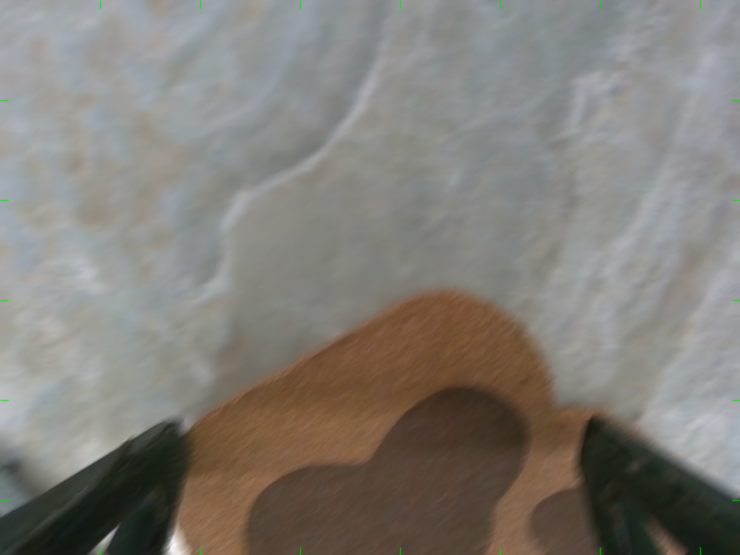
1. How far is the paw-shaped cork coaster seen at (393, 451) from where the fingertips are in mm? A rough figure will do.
12 millimeters
